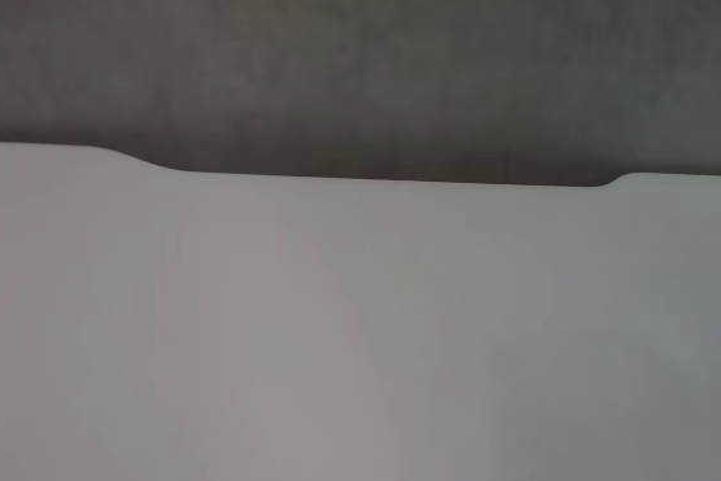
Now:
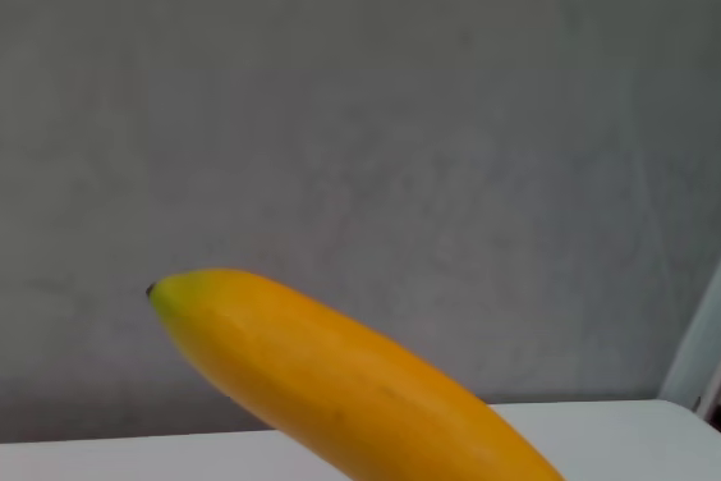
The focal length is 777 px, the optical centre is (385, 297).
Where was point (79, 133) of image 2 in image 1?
out of view
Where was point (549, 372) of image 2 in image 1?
out of view
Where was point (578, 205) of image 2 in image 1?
out of view
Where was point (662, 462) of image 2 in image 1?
out of view
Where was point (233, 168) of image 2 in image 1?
out of view
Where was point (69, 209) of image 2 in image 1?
out of view
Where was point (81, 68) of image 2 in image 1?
out of view
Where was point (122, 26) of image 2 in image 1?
out of view
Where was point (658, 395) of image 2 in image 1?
out of view
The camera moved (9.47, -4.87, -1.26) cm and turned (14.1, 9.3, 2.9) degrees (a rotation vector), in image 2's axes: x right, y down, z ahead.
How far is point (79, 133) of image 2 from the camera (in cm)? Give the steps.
In image 1: out of view, so can't triangulate
Depth ≈ 44.6 cm
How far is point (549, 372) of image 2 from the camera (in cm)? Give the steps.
In image 1: out of view, so can't triangulate
Depth ≈ 71.1 cm
